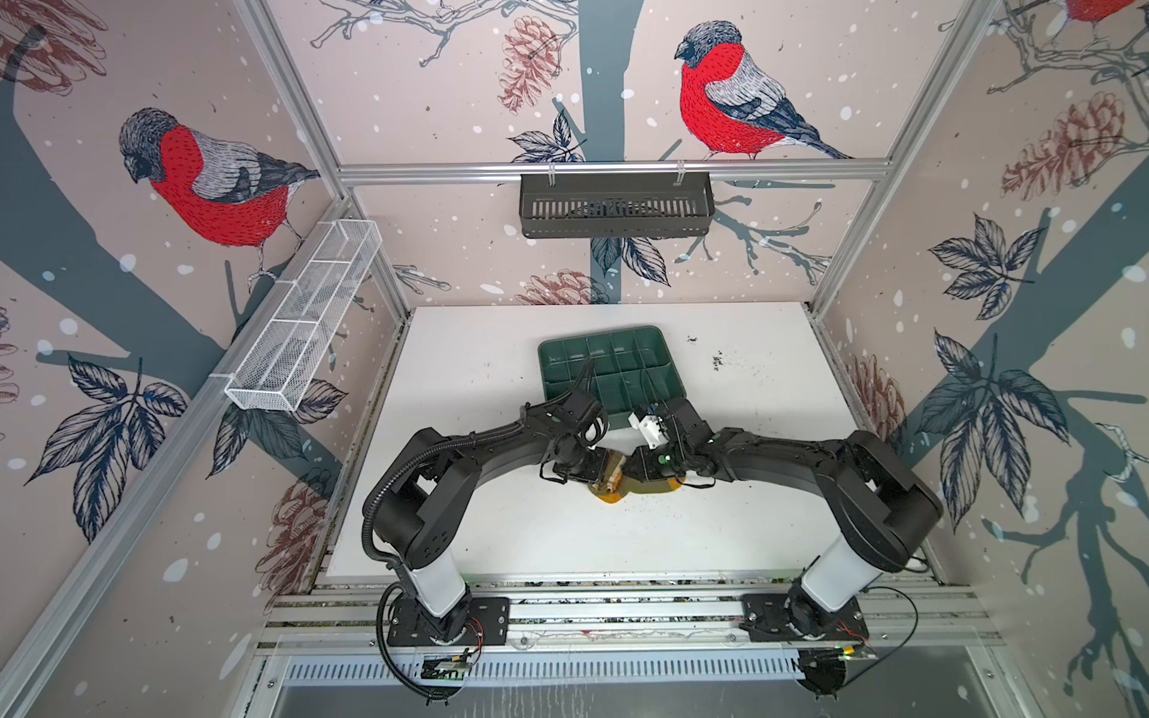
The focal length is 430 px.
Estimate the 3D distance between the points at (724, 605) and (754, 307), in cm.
78.0
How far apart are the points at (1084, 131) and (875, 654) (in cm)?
80.9
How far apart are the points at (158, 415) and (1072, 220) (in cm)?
124.9
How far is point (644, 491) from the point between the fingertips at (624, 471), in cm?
5.6
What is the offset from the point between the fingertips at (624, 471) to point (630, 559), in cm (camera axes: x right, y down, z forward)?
0.4, 14.0, -8.1
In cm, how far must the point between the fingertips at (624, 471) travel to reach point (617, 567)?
17.6
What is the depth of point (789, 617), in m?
0.73
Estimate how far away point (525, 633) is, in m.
0.73
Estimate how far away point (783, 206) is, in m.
1.04
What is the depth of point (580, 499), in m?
0.89
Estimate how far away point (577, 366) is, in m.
1.11
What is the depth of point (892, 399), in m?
0.96
